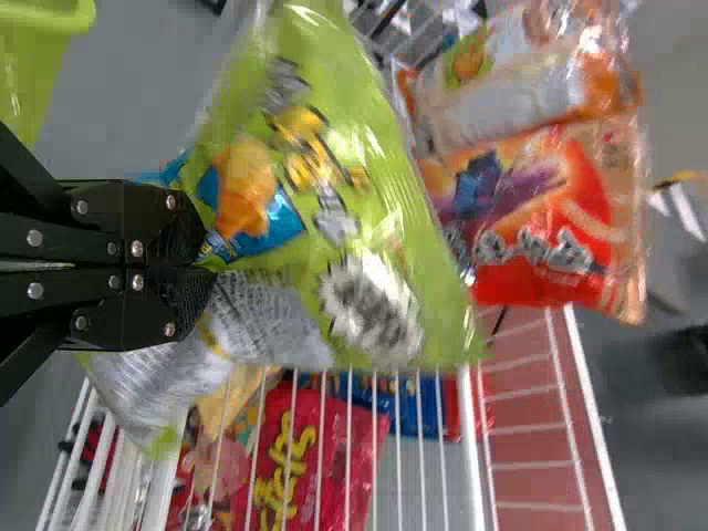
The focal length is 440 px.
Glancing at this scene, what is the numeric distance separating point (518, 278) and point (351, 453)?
0.21m

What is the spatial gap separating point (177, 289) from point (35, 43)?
292mm

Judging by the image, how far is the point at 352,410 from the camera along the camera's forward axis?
0.39 metres

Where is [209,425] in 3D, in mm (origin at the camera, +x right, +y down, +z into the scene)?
(-135, 148, 394)

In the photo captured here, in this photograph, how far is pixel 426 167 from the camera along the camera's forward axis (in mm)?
425

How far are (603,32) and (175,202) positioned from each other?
0.38 metres

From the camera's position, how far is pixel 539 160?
34.8cm

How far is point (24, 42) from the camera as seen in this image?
11.92 inches

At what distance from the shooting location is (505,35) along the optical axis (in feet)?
1.32

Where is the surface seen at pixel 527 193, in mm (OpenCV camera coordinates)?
(131, -55, 338)

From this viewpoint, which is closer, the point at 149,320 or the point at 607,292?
the point at 149,320

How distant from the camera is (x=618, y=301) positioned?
0.29 m

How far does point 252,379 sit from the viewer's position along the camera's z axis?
39.7cm

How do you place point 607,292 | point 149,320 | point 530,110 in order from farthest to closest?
1. point 530,110
2. point 607,292
3. point 149,320

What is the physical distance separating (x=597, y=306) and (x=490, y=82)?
229 millimetres

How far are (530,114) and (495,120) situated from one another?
0.03 m

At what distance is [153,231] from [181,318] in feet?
0.10

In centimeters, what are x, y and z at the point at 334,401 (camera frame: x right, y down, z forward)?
(-2.2, 12.9, 40.4)

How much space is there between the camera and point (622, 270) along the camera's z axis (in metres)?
0.29

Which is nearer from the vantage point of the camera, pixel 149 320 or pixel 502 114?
pixel 149 320

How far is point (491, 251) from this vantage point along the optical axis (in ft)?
1.10

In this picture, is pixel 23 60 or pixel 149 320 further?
pixel 23 60

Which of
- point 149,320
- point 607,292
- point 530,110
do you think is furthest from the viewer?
point 530,110
